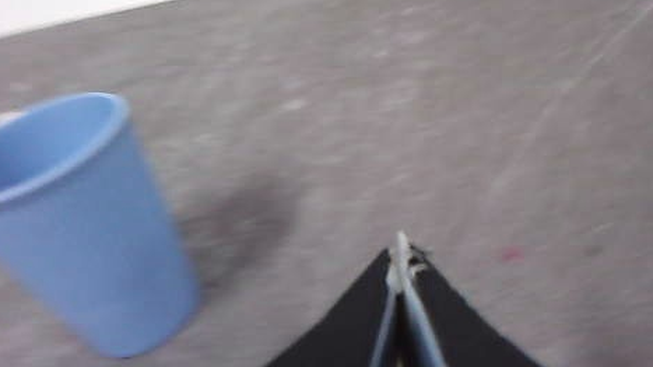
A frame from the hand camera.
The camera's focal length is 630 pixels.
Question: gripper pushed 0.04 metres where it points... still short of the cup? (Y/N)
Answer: Y

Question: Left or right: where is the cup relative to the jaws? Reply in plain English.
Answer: The side of the gripper that the cup is on is the left.

